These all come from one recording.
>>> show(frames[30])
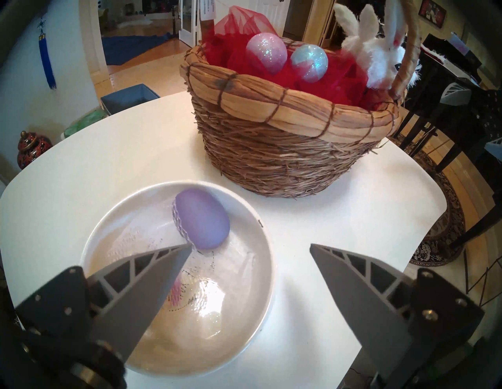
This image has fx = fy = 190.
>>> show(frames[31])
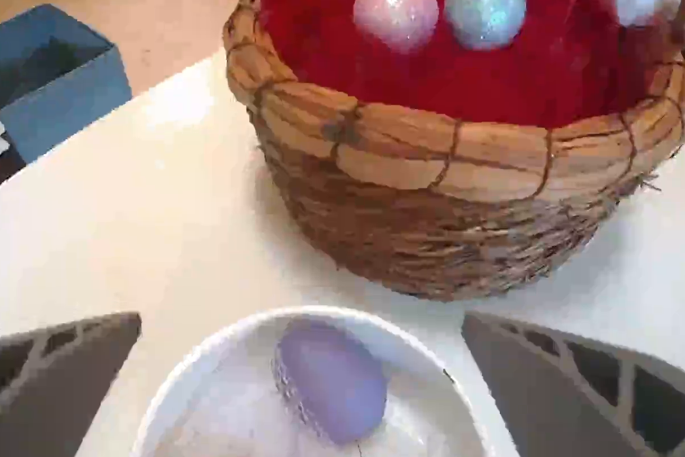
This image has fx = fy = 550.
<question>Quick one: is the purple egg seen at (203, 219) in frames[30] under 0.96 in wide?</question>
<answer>No.</answer>
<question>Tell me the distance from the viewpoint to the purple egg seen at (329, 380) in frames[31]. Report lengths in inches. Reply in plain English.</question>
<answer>Its depth is about 8.6 in.</answer>
